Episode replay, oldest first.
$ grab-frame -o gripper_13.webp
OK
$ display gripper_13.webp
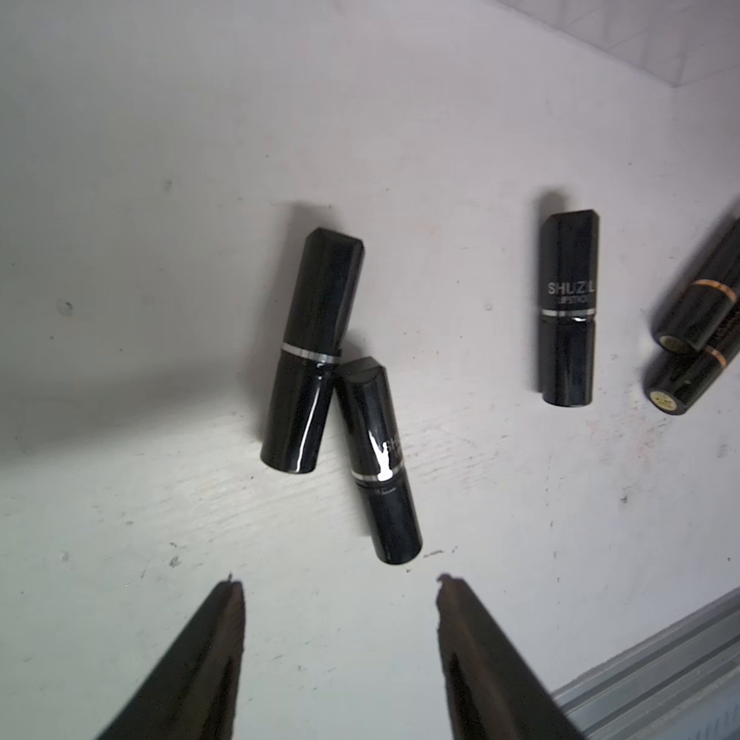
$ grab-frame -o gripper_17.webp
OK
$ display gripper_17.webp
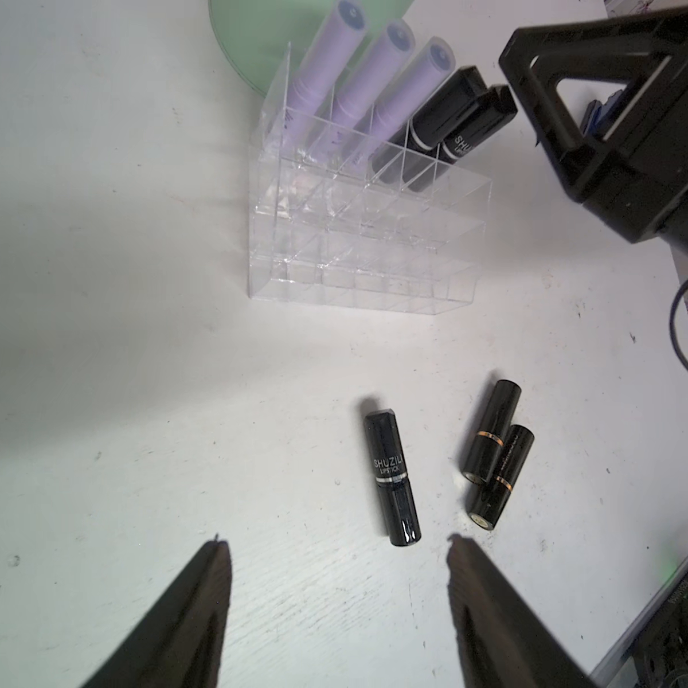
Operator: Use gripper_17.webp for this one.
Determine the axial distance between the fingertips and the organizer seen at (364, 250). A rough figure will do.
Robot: Projected onto the approach axis, the distance from the fingertips to the organizer seen at (364, 250) comes to 20 cm.
